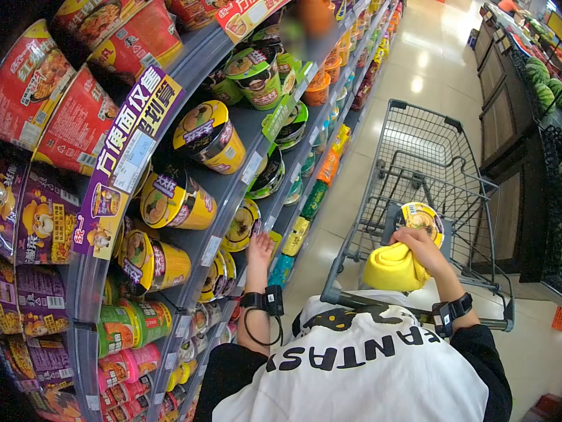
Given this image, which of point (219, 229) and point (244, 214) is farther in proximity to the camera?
point (244, 214)

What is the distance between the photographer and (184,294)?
42.7cm

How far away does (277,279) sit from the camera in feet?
3.56

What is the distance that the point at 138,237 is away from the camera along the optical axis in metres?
0.33

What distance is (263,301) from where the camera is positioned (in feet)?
1.48

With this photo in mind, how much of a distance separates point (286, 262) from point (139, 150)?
0.95 metres

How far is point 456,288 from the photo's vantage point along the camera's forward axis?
0.891ft

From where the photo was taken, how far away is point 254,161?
491mm

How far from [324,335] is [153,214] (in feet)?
1.09

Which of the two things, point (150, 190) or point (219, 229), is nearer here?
point (150, 190)

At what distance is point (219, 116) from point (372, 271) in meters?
0.38

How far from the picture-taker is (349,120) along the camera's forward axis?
1.28 m

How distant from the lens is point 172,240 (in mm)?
482

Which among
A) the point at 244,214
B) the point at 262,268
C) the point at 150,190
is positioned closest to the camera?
the point at 150,190

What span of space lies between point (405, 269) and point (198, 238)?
41.7cm

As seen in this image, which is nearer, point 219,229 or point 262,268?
point 219,229

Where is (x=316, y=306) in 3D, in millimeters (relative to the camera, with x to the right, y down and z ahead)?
(85, 235, 493)

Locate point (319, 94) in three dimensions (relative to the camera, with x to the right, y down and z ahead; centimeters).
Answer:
(14.1, -44.5, 72.9)

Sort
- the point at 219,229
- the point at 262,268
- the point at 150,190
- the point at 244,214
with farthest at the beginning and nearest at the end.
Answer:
the point at 244,214
the point at 262,268
the point at 219,229
the point at 150,190

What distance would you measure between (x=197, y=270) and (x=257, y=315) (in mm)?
163

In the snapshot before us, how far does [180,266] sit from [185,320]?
16.0 centimetres

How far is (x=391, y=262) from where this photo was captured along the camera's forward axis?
1.032ft

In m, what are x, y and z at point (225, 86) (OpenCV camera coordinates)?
(-0.143, -0.306, 0.460)
